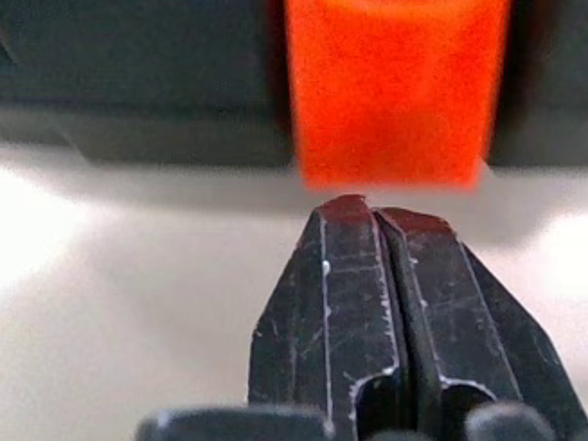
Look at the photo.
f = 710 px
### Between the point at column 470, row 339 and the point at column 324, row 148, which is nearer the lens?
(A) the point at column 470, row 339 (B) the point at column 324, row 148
A

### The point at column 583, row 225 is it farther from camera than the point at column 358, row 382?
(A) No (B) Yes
B

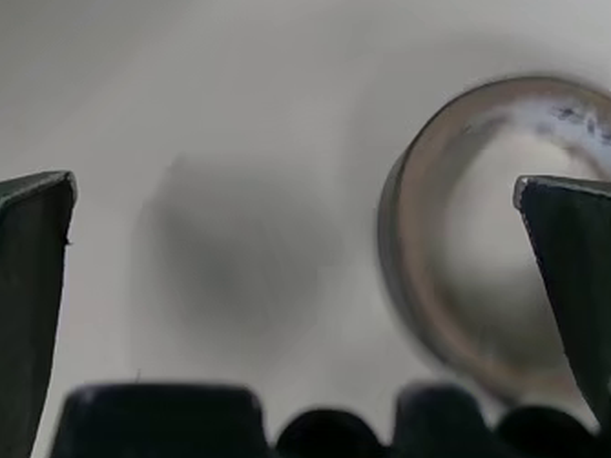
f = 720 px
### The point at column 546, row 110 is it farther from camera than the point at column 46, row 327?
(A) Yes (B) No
A

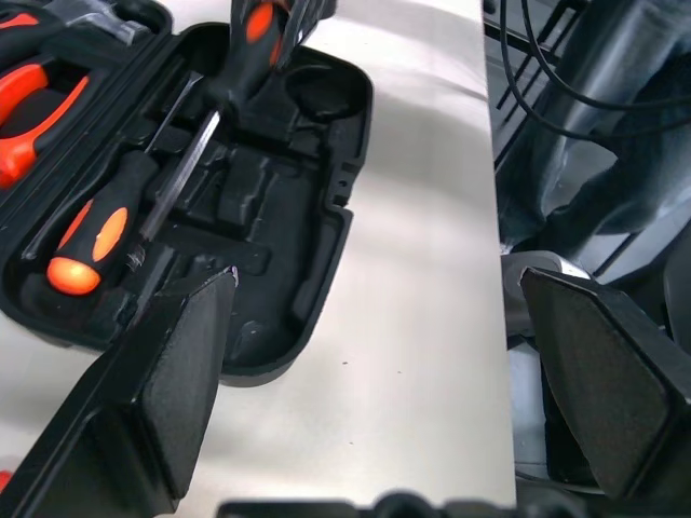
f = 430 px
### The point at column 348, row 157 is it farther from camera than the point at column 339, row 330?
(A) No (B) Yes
B

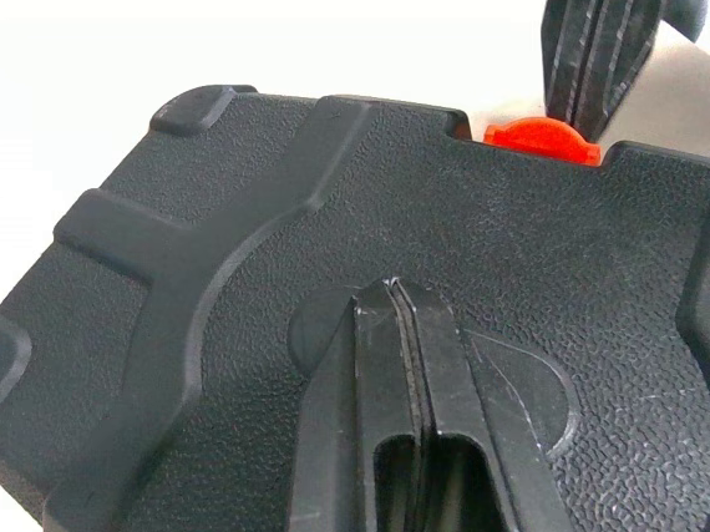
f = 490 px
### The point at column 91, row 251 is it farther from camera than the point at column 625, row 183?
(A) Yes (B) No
A

